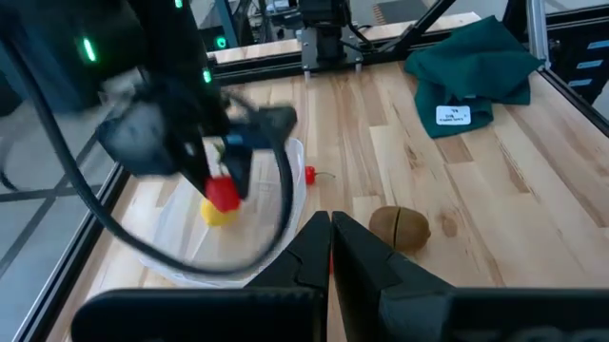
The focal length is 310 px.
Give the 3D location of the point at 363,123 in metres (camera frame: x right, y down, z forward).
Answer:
(0.096, -0.088, 0.531)

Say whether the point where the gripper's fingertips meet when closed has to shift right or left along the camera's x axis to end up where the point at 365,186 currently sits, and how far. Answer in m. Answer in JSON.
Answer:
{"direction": "right", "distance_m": 0.073}

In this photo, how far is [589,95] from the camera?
2.340 feet

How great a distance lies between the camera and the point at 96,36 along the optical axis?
0.594 ft

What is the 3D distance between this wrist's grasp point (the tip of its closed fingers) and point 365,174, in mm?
349

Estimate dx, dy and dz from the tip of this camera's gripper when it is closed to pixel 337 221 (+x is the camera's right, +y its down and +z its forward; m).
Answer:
(-0.001, -0.004, -0.015)

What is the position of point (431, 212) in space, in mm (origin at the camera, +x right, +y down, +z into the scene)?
(158, 48, 390)

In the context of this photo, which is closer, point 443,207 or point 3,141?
point 443,207

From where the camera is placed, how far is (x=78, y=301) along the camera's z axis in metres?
0.38

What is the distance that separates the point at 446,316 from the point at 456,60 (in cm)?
57.4

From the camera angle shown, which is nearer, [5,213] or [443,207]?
[443,207]

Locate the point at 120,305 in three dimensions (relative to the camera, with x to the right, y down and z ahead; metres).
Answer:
(-0.021, 0.015, 0.034)

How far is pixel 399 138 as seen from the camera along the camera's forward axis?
492 mm

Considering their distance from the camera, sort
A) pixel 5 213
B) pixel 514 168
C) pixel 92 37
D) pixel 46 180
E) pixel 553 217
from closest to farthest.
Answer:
1. pixel 92 37
2. pixel 553 217
3. pixel 514 168
4. pixel 5 213
5. pixel 46 180

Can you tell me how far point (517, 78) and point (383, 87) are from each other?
0.22m

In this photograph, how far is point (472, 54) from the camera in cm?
51.9

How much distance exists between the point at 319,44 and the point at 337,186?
1.163 feet

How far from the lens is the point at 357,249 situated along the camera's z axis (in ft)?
0.25

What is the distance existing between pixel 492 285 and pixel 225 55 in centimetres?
73.1

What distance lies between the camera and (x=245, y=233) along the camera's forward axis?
40.9 cm

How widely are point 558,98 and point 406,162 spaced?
0.951ft

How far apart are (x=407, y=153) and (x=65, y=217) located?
1996 mm

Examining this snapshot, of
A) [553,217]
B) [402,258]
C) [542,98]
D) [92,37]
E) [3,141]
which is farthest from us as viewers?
[3,141]

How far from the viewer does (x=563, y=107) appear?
482 mm

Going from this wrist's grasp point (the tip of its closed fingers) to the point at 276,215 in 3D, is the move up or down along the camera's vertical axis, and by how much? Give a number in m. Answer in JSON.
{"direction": "down", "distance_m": 0.037}

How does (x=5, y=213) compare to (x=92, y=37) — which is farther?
(x=5, y=213)

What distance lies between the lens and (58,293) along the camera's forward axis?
37.4 centimetres
